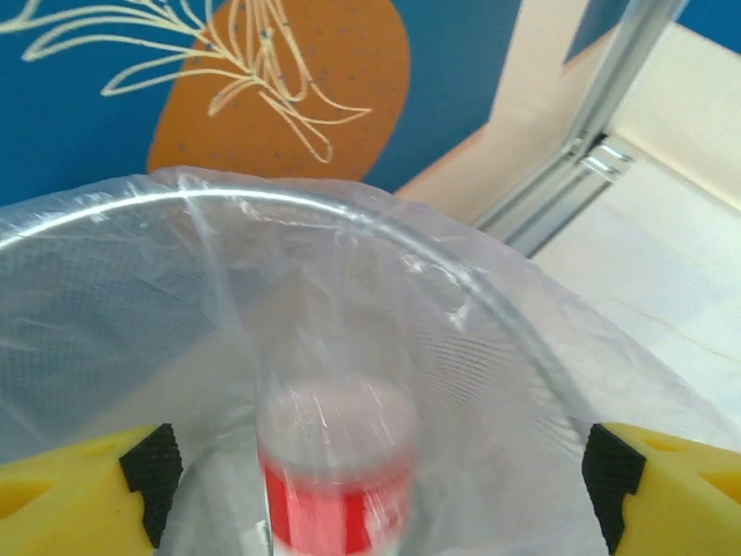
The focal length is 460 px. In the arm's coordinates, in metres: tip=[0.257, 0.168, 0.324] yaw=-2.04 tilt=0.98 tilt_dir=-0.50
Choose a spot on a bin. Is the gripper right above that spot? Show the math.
Bin: pixel (232, 203)
Going straight down, the gripper lands at: (367, 516)
Error right in the image: about -0.053 m
Error up in the image: about 0.094 m
Image right, in the arm's axes = (cos(yaw), sin(yaw)) = (cos(-2.04), sin(-2.04)) = (-0.452, -0.892)
Image up, in the arm's axes = (-sin(yaw), cos(yaw)) = (0.892, -0.452)
Move = error right * image right + error up * image up = -0.053 * (-0.452, -0.892) + 0.094 * (0.892, -0.452) = (0.108, 0.005) m
Goal = tip + move = (0.257, 0.168) + (0.108, 0.005) = (0.365, 0.173) m
Length of the move = sqrt(0.108^2 + 0.005^2) = 0.108 m
Lined up (within 0.02 m)? 0.108 >= 0.02, so no
